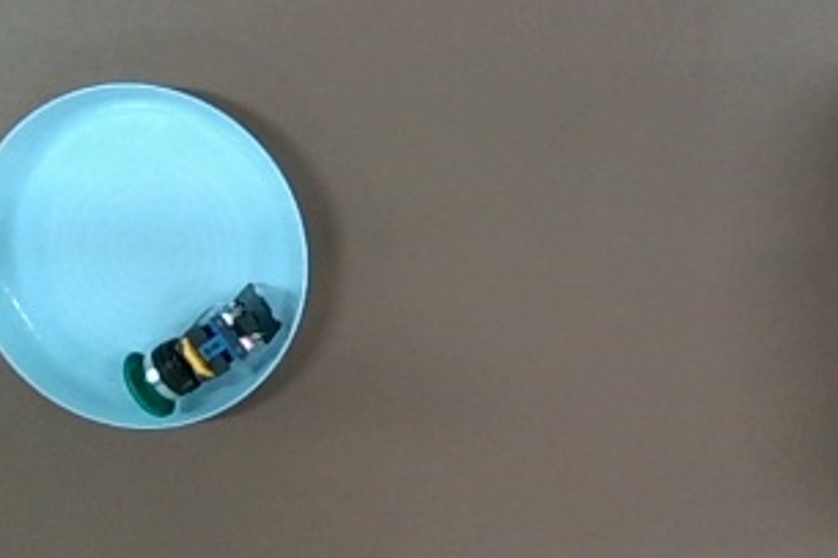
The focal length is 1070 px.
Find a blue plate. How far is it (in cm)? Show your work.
Location: (100, 215)
Endpoints: (11, 131), (262, 381)
Size in the image = sqrt((262 - 11)^2 + (381 - 131)^2) = 354 px
True size ≈ 18.6 cm
Depth = focal length * true size / size in the image = 1070 * 18.6 / 354 = 56.2 cm
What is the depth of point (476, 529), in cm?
58.2
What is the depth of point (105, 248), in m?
0.57
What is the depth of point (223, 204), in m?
0.56
